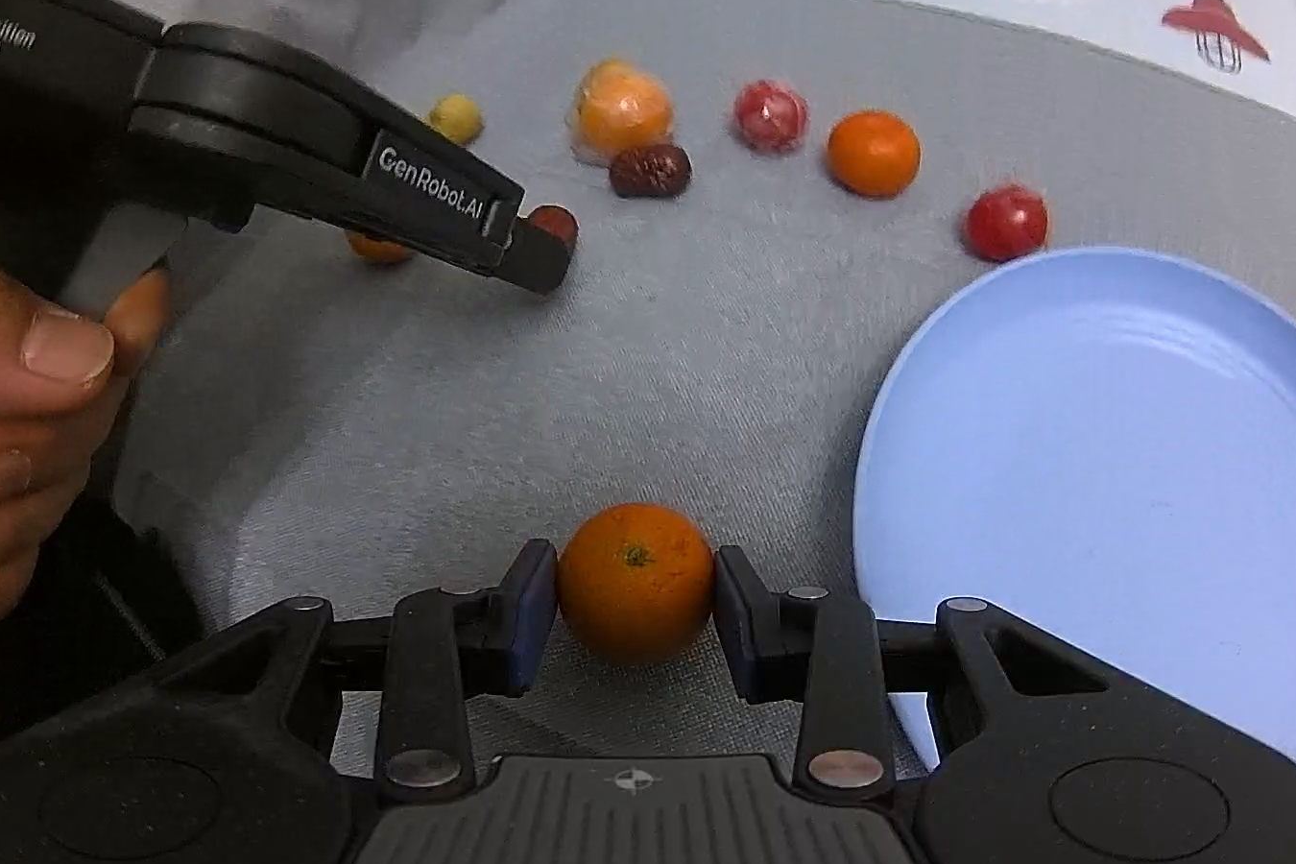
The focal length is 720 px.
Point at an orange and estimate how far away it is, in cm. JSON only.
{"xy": [634, 573], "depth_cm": 13.0}
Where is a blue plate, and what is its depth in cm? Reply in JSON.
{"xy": [1109, 444], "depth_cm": 18.6}
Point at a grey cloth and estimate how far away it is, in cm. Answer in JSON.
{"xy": [346, 430], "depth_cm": 23.8}
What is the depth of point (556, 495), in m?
0.211
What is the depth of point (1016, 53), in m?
0.316
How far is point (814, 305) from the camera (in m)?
0.240
